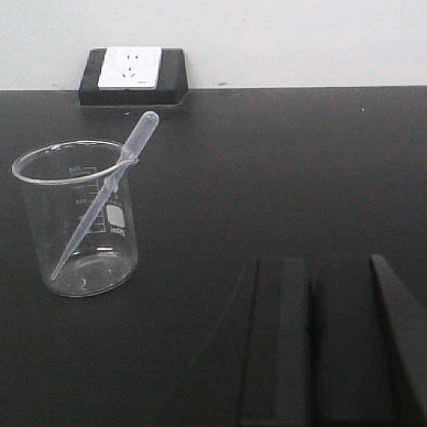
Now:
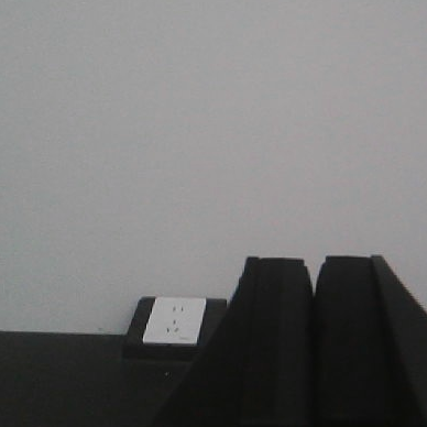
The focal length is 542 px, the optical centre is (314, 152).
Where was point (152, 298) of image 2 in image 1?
[103, 50]
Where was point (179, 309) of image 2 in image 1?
[134, 57]
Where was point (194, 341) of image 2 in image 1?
[152, 85]
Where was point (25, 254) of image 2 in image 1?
out of view
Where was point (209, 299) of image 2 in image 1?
[165, 49]
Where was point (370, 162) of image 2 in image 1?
out of view
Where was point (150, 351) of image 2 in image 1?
[107, 95]
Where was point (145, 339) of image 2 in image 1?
[101, 84]
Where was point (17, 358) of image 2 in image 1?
out of view
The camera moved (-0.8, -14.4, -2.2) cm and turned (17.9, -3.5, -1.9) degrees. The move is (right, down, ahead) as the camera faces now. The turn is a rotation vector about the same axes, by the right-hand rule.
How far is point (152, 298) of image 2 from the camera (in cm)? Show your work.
Match in image 1: (103, 50)
Lens distortion: small
With the camera's turn undone = (103, 50) rotated by (-17.9, 3.5, 1.9) degrees = (143, 215)
Parallax in y = 215 - 298 = -83 px
Pixels from centre = 215 - 152 = 63 px
Depth = (focal length * move down - pixels from centre * move ahead) / parallax = (542 * (-14.4) - 63 * (-2.2)) / (-83) = (-7804.8 - (-138.6)) / (-83) = -7666.2 / (-83) = 92.4 cm
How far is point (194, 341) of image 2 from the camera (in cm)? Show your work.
Match in image 1: (152, 85)
Lens distortion: small
With the camera's turn undone = (152, 85) rotated by (-17.9, 3.5, 1.9) degrees = (186, 251)
Parallax in y = 251 - 341 = -90 px
Pixels from centre = 251 - 152 = 99 px
Depth = (focal length * move down - pixels from centre * move ahead) / parallax = (542 * (-14.4) - 99 * (-2.2)) / (-90) = (-7804.8 - (-217.8)) / (-90) = -7587 / (-90) = 84.3 cm
